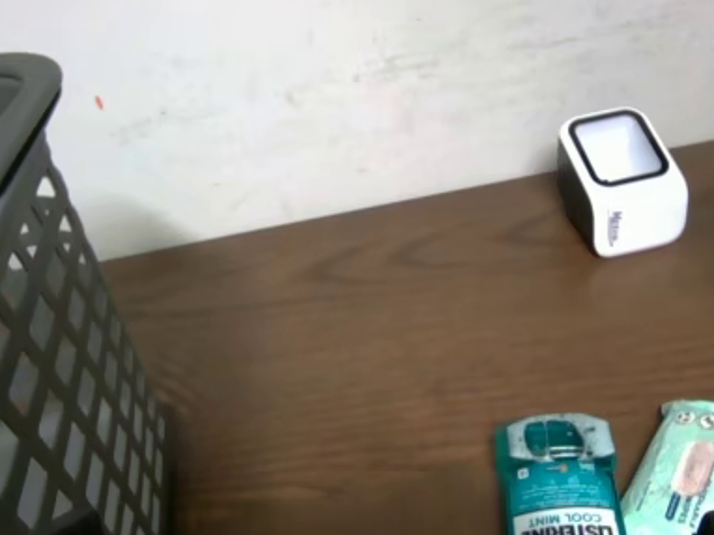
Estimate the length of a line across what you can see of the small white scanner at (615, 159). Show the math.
Physical size ≈ 13.6 cm
Edge pixels: (603, 110), (638, 250)
Size in pixels = √((638 − 603)² + (250 − 110)²) = 144 px
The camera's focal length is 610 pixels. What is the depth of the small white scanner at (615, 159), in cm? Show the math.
Depth = focal length × physical size ÷ size in pixels = 610 × 13.6 ÷ 144 = 57.6 cm
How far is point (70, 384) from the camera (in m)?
0.283
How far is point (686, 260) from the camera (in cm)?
54.0
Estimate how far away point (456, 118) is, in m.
0.622
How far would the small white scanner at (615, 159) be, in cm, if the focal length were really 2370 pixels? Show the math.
Depth = focal length × physical size ÷ size in pixels = 2370 × 13.6 ÷ 144 = 223.8 cm
